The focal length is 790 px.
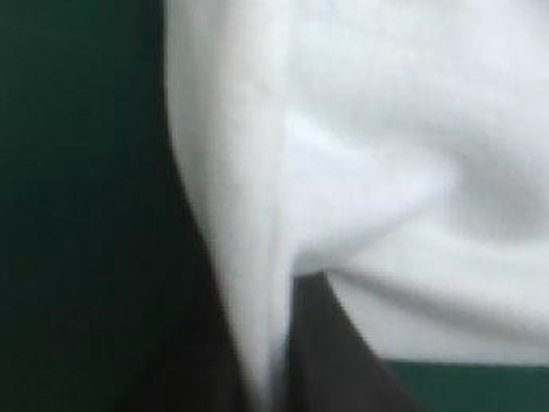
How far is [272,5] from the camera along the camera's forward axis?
107mm

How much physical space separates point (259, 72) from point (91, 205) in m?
0.03

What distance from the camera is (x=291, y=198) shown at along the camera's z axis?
0.372 ft

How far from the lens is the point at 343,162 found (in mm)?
116

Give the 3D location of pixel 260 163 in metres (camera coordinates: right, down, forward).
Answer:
(-0.002, -0.006, 0.110)

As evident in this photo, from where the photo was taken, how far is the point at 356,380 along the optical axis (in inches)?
3.43

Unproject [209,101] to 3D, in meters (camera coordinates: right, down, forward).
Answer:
(-0.009, -0.015, 0.109)

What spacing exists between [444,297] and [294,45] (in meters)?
0.04

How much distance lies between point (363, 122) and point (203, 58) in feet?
0.08

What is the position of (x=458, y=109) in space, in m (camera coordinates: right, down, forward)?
(0.027, -0.014, 0.114)

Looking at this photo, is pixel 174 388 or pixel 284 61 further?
pixel 284 61

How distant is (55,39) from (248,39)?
0.091 ft

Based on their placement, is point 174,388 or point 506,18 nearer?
point 174,388

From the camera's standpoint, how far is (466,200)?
0.12m

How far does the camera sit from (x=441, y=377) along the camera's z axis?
0.446 feet

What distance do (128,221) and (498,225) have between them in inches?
2.23

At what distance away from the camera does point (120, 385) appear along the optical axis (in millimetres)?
132

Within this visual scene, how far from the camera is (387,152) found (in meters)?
0.12

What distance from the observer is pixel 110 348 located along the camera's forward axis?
0.425ft

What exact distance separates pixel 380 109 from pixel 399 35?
1.1 cm

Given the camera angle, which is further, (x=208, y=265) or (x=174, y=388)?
(x=208, y=265)
